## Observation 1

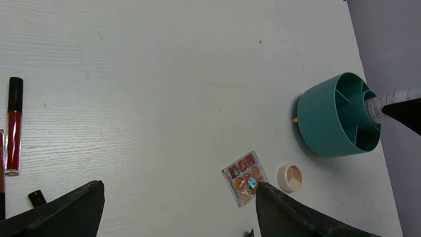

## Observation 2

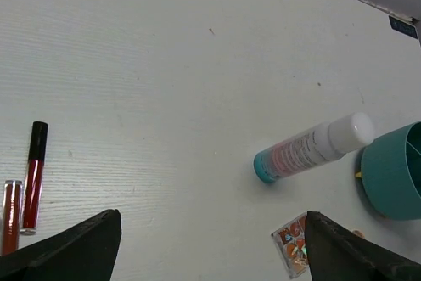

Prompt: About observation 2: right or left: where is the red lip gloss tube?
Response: left

